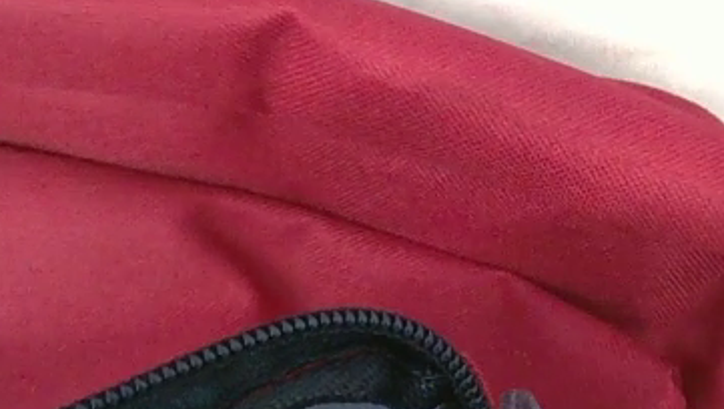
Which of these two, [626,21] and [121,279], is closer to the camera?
[121,279]

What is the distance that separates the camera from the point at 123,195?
21.8 cm

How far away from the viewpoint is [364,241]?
213 millimetres

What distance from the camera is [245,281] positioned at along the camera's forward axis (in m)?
0.212

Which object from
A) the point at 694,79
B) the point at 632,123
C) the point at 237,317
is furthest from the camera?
the point at 694,79

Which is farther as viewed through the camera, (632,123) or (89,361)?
(89,361)

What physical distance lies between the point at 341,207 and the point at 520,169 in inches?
1.78

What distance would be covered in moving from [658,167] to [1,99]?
0.147 m

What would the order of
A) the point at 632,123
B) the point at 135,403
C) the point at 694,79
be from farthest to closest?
the point at 694,79 > the point at 632,123 > the point at 135,403

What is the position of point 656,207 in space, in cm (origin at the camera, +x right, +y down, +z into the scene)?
(6.4, 0.0, 18.4)

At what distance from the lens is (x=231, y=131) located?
0.207 meters

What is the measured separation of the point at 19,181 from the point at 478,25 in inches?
4.85

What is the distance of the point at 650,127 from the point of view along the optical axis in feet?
0.615

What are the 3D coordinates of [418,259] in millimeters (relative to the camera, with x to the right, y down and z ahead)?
(14, 13, 211)

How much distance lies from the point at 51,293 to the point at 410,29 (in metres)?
0.103

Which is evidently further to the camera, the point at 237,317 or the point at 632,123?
the point at 237,317

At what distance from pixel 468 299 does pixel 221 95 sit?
0.236 ft

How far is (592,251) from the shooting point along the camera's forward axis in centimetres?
19.5

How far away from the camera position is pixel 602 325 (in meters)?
0.200

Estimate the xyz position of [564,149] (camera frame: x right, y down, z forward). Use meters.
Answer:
(0.044, -0.012, 0.185)

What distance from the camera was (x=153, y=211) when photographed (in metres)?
0.216

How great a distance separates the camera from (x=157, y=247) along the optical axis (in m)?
0.214
